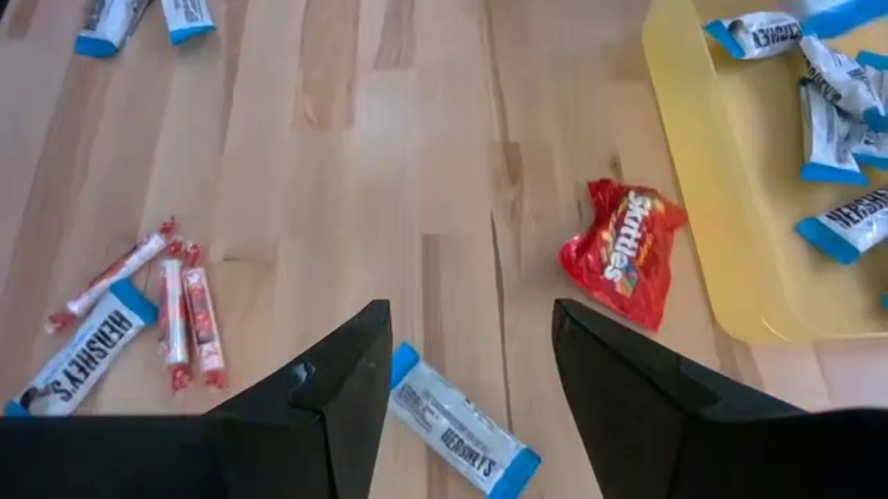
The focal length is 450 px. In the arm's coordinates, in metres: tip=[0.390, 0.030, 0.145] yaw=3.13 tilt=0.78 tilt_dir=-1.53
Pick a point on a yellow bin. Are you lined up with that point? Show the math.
Yellow bin: at (787, 297)
Going straight down, the gripper lands at: (474, 391)
Offset right in the image ≈ 0.136 m
Offset up in the image ≈ 0.032 m
Image right, in the arm's axes = (cos(yaw), sin(yaw)) = (cos(3.13), sin(3.13)) = (-1.000, 0.012)
Image up, in the arm's axes = (-sin(yaw), cos(yaw)) = (-0.012, -1.000)
Move = offset right × image right + offset up × image up = 0.136 × (-1.000, 0.012) + 0.032 × (-0.012, -1.000) = (-0.136, -0.030) m
Goal = tip + move = (0.390, 0.030) + (-0.136, -0.030) = (0.254, 0.000) m
Distance to move = √((-0.136)² + (-0.030)²) = 0.139 m
Lined up (within 0.02 m)? 0.139 ≥ 0.02, so no
